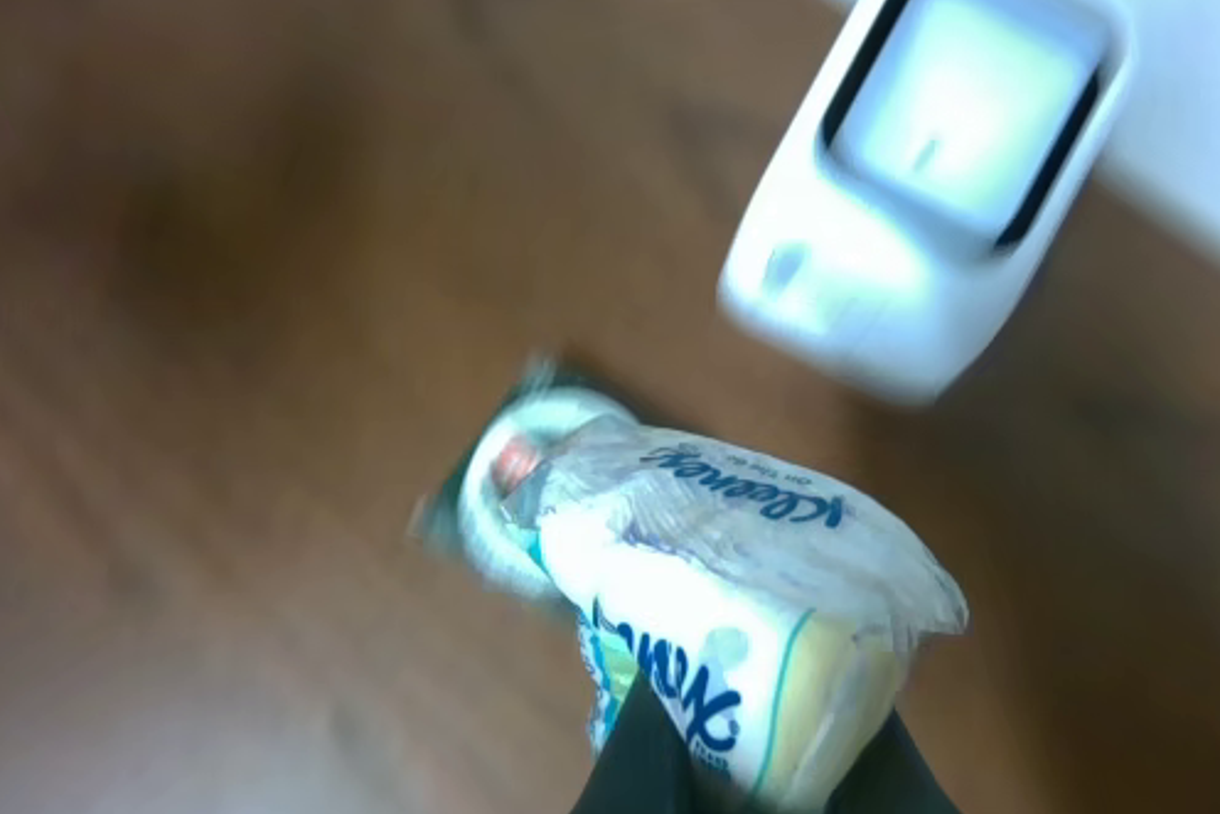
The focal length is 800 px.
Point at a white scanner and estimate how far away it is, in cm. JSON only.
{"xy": [943, 141], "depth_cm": 24.1}
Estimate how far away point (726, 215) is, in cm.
30.9
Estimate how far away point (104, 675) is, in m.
0.234
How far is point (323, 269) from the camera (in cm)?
27.8
